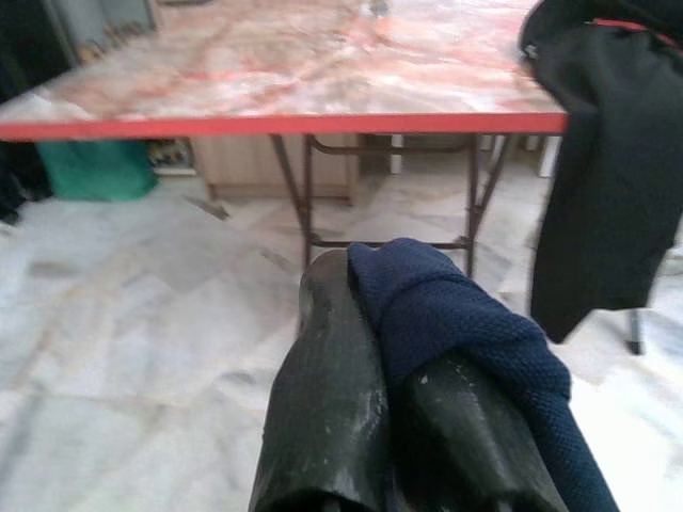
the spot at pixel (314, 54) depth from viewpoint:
532 mm
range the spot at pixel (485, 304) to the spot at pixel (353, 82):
423 mm
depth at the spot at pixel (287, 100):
416 mm
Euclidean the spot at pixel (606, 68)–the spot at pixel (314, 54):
322 mm
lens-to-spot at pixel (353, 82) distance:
442 mm
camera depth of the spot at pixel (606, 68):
400 mm
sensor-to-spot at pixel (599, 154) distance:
368 mm
